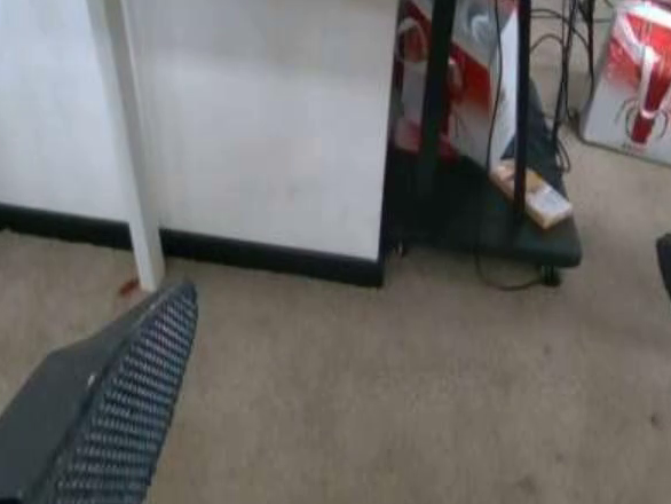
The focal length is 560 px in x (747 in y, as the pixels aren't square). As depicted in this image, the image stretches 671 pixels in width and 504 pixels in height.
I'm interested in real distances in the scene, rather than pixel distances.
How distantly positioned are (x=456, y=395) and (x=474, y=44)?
0.49 metres

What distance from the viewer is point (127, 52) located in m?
0.88

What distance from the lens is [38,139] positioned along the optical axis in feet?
3.48

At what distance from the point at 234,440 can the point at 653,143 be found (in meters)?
1.26

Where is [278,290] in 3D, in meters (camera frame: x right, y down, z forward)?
(-0.104, 0.057, 1.089)

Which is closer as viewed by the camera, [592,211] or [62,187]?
[62,187]

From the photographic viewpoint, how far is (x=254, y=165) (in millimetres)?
1022

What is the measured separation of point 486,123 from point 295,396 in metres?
0.57

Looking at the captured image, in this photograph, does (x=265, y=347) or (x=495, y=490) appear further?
(x=265, y=347)

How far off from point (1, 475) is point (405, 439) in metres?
0.85

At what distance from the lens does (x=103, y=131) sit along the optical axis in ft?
3.39

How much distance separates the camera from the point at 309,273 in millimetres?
1111

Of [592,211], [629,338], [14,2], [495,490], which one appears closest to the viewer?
[495,490]

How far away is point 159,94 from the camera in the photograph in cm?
97.8

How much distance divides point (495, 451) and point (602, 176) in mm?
812

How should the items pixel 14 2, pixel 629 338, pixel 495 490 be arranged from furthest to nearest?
1. pixel 629 338
2. pixel 14 2
3. pixel 495 490

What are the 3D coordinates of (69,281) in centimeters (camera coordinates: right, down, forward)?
(-49.6, 4.2, 108.9)

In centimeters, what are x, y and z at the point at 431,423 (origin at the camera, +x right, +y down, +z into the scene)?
(15.9, 21.0, 90.6)

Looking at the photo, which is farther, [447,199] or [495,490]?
[447,199]

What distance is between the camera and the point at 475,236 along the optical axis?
1108mm

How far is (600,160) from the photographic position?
1479 millimetres

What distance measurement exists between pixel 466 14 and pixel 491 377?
52.3 centimetres

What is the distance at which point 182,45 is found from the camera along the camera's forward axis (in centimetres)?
93.0
